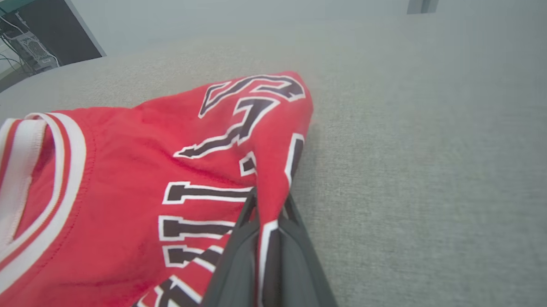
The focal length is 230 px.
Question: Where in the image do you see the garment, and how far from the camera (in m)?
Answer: x=146, y=171, 0.126 meters

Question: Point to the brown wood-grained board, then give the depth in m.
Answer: I don't see any brown wood-grained board in this image.

